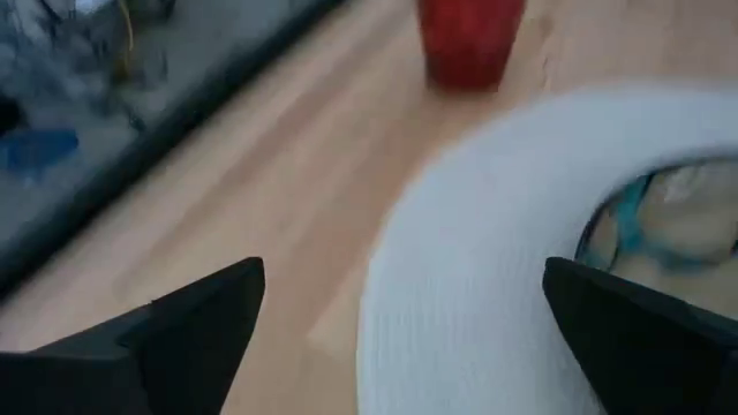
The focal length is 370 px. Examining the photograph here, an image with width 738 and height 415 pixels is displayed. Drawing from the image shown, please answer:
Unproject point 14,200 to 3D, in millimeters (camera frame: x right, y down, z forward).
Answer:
(-1499, -47, 1550)

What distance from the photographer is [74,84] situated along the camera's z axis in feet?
6.668

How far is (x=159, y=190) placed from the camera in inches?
11.04

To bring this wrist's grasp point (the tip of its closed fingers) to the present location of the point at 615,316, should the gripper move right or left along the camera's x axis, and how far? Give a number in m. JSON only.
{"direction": "right", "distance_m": 0.042}

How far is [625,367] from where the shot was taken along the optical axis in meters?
0.077

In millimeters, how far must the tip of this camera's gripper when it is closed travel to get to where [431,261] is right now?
108

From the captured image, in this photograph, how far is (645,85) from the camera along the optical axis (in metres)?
0.278

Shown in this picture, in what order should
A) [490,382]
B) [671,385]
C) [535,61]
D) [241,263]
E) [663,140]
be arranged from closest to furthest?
[671,385] → [241,263] → [490,382] → [663,140] → [535,61]

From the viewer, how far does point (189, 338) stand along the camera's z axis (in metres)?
0.071

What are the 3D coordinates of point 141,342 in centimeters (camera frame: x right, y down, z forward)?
(-3.7, 2.1, 6.0)

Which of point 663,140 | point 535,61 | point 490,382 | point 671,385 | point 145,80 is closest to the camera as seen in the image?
point 671,385

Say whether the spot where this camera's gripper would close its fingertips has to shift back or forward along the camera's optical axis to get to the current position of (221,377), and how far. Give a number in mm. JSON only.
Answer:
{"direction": "back", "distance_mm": 26}

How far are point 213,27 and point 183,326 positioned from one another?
8.540ft

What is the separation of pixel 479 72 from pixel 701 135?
0.149 meters

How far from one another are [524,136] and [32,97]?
2668 mm

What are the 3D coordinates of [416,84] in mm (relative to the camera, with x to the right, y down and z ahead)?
(38, -107, 316)

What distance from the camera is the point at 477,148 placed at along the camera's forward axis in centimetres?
26.3

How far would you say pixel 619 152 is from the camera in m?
0.241

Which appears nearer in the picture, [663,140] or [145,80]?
[663,140]

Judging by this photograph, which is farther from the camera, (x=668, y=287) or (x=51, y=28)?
(x=51, y=28)

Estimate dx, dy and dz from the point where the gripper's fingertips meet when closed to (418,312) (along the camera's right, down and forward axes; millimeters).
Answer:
(14, 35, 88)

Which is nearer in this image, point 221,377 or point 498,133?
point 221,377

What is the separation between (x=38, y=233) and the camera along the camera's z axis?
0.808 feet

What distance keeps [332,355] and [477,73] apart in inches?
8.90

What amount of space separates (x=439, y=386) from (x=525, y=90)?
0.232 m

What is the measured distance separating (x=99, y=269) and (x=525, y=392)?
264 millimetres

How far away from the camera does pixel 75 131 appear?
177.4 cm
